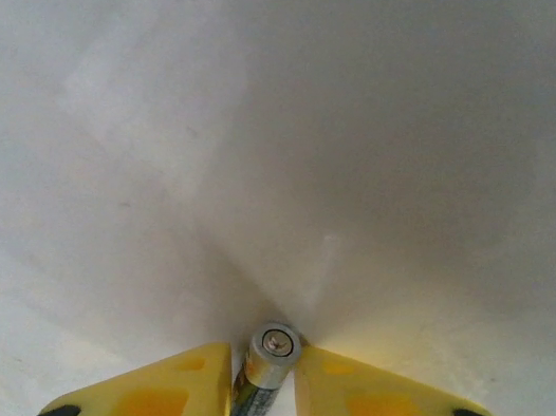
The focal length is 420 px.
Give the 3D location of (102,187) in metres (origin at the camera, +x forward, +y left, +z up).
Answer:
(0.075, 0.032, 0.004)

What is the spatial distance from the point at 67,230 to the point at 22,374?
69 mm

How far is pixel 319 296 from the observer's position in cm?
7.8

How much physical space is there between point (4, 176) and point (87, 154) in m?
0.021

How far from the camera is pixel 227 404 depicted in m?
0.084

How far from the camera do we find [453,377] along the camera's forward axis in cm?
8.3

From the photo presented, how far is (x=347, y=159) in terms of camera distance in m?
0.062

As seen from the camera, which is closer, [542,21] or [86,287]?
[542,21]

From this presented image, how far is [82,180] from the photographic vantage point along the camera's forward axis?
0.245 feet

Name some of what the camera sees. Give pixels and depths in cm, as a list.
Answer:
- battery (259, 383): 8.5 cm

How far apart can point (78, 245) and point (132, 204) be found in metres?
0.019

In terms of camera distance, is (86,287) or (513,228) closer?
(513,228)

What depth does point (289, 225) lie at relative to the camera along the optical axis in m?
0.071

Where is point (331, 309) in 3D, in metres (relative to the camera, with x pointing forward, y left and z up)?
(0.080, -0.010, -0.020)

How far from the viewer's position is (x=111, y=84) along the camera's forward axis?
6.3 cm

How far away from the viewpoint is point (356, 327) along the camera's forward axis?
8.1 centimetres
